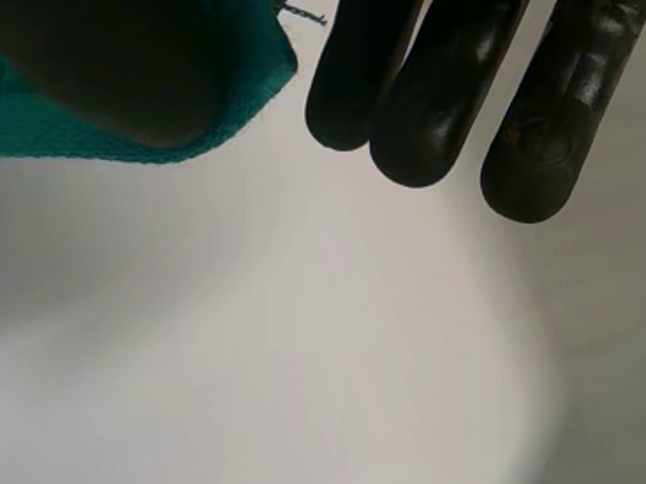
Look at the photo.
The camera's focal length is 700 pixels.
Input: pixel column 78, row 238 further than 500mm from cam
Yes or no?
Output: No.
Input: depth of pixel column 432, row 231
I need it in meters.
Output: 0.641m.
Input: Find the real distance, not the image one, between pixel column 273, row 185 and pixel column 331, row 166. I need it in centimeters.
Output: 8.0cm.
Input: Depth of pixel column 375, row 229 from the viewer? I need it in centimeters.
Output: 55.9cm.
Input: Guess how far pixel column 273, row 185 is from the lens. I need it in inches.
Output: 18.4in.
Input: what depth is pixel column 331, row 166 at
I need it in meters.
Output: 0.534m.
